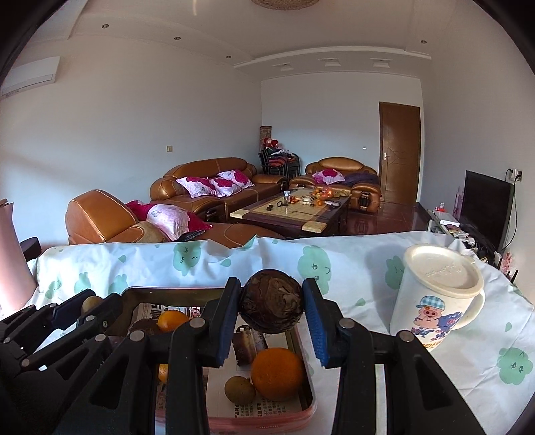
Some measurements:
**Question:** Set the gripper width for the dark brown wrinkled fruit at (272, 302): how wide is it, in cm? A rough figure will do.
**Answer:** I'd estimate 4 cm.

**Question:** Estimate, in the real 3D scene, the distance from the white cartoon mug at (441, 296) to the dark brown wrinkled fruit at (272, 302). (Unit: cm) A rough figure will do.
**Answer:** 14 cm

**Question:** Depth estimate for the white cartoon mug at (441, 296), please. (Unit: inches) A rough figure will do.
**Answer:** Its depth is about 5 in.

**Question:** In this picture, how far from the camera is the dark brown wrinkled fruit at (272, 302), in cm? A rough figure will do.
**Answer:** Close to 11 cm.

